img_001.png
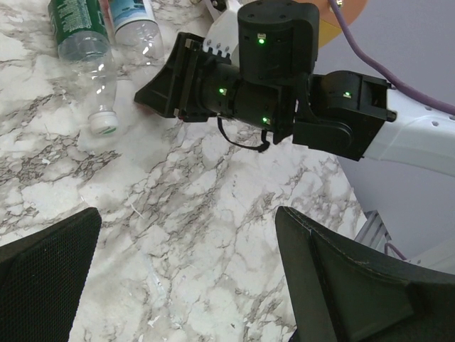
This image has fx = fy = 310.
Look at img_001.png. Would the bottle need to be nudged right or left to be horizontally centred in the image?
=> right
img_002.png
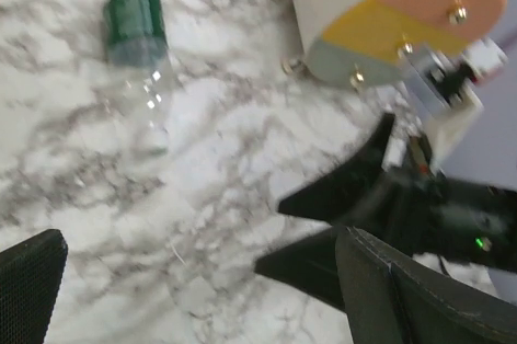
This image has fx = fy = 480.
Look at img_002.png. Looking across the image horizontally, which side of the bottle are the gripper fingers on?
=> right
